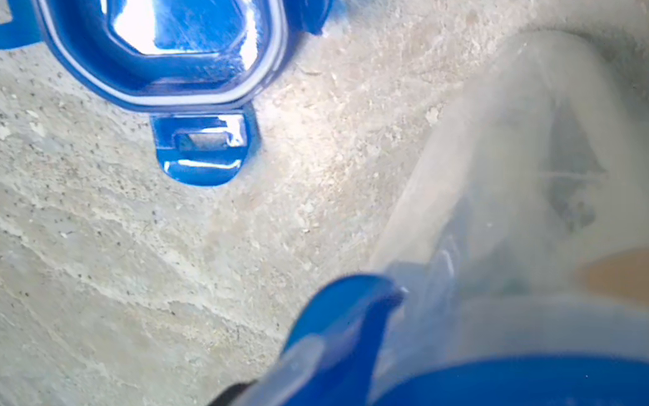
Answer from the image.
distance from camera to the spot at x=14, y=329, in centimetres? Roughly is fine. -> Approximately 31 cm.
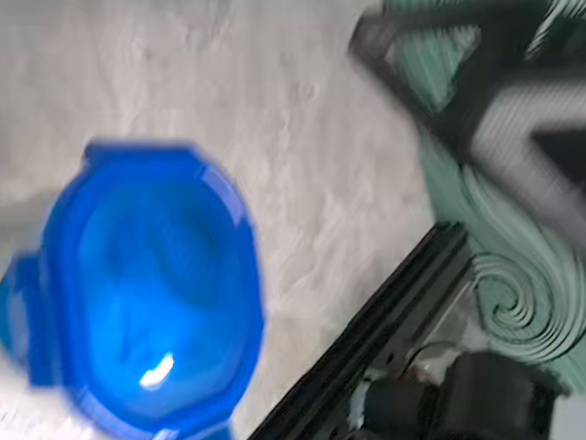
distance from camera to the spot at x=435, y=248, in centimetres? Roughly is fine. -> Approximately 70 cm.
